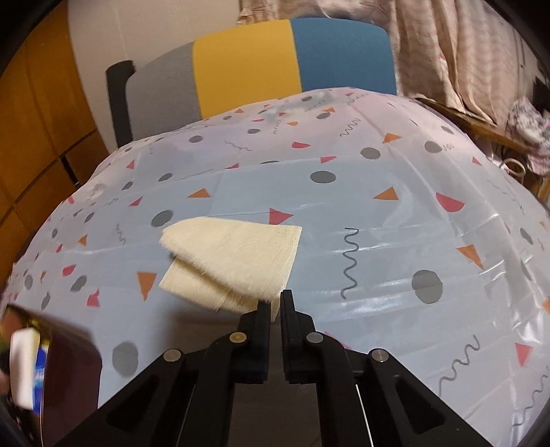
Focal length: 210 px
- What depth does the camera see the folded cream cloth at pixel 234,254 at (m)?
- Depth: 0.140m.
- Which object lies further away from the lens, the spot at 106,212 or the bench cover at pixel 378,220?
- Looks like the spot at 106,212.
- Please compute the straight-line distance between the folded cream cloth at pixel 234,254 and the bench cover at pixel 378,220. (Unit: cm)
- About 13.5cm, straight-line.
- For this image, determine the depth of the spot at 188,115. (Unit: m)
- Close to 0.666m.
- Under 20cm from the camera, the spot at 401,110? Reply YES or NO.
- NO.
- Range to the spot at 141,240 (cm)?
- It's 20.5cm away.
